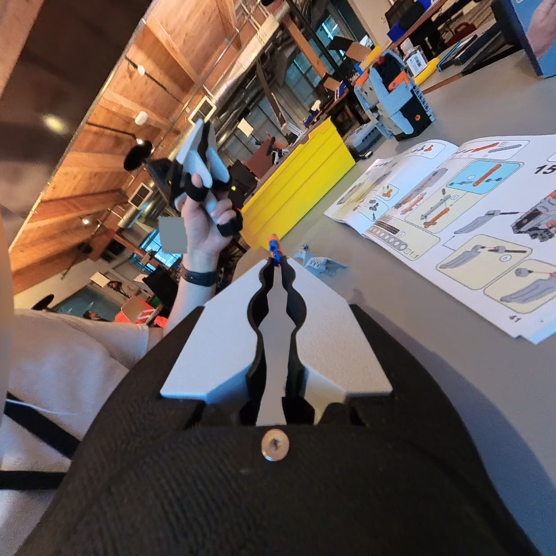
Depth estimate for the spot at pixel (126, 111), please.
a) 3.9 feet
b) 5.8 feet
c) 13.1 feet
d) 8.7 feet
c
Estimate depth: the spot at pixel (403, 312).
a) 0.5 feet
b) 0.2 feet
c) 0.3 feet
a
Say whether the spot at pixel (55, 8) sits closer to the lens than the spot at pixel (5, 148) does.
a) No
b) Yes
b
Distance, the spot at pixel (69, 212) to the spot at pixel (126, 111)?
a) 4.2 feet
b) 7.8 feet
b
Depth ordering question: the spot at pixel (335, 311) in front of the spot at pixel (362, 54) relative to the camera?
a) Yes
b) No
a
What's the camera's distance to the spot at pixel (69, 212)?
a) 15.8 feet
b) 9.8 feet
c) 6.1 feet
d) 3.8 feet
a
